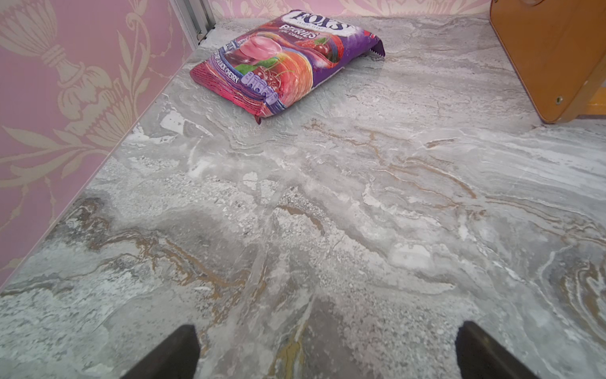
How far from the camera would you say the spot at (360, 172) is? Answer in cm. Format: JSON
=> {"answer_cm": 19.6}
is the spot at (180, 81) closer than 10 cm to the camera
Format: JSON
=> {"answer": false}
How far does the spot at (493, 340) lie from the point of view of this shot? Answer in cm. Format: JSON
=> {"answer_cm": 7.7}
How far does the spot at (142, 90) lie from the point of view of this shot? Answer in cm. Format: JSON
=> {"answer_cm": 34.7}
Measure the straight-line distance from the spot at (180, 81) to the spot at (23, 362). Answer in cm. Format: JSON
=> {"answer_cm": 25.4}
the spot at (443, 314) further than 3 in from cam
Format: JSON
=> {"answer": true}
